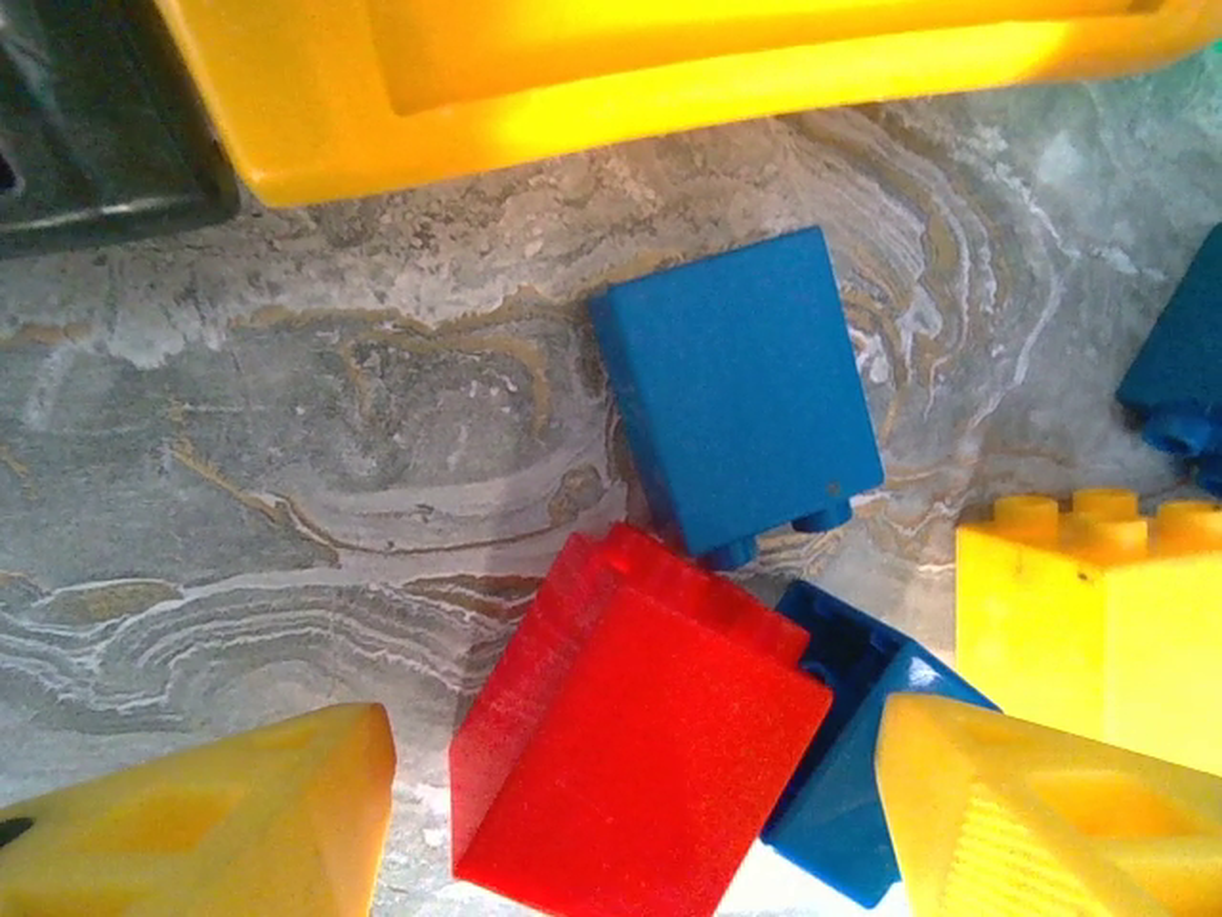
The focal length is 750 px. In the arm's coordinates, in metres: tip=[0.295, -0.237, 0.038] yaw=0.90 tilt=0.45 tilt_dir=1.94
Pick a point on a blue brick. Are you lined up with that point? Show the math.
Blue brick: at (850, 755)
Going straight down, the gripper lands at: (630, 741)
Error right in the image ≈ 0.032 m
Error up in the image ≈ -0.007 m
Image right, in the arm's axes = (cos(yaw), sin(yaw)) = (cos(0.90), sin(0.90)) = (0.622, 0.783)
Image up, in the arm's axes = (-sin(yaw), cos(yaw)) = (-0.783, 0.622)
Move = error right × image right + error up × image up = 0.032 × (0.622, 0.783) + (-0.007) × (-0.783, 0.622) = (0.025, 0.021) m
Target = tip + move = (0.295, -0.237) + (0.025, 0.021) = (0.320, -0.216) m
Distance to move = √(0.025² + 0.021²) = 0.033 m
Lined up (within 0.02 m)? 0.033 ≥ 0.02, so no
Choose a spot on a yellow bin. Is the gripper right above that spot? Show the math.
Yellow bin: at (631, 77)
Going straight down, the gripper lands at: (630, 741)
Error right in the image ≈ -0.003 m
Error up in the image ≈ 0.074 m
Image right, in the arm's axes = (cos(yaw), sin(yaw)) = (cos(0.90), sin(0.90)) = (0.622, 0.783)
Image up, in the arm's axes = (-sin(yaw), cos(yaw)) = (-0.783, 0.622)
Move = error right × image right + error up × image up = -0.003 × (0.622, 0.783) + 0.074 × (-0.783, 0.622) = (-0.060, 0.044) m
Target = tip + move = (0.295, -0.237) + (-0.060, 0.044) = (0.235, -0.193) m
Distance to move = √((-0.060)² + 0.044²) = 0.074 m
Lined up (within 0.02 m)? 0.074 ≥ 0.02, so no
